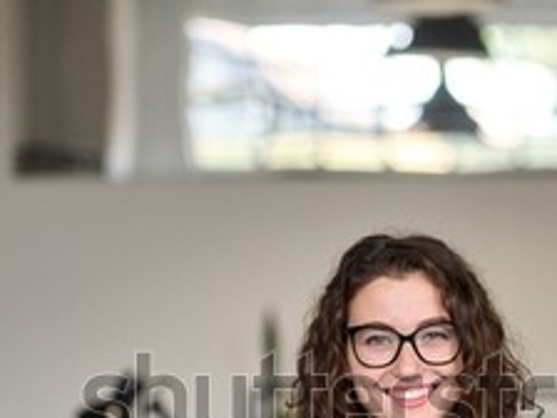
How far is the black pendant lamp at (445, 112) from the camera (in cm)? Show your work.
Endpoints: (436, 89), (476, 136)
Real size ≈ 22.8 cm
Apparent size = √((476 − 436)² + (136 − 89)²) = 62 px
Focal length ≈ 2580 px
Depth = focal length × real size ÷ apparent size = 2580 × 22.8 ÷ 62 = 948.8 cm
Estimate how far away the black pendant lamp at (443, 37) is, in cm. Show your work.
Endpoints: (388, 52), (487, 53)
Real size ≈ 36.7 cm
Apparent size = √((487 − 388)² + (53 − 52)²) = 99 px
Depth = focal length × real size ÷ apparent size = 2580 × 36.7 ÷ 99 = 956.4 cm
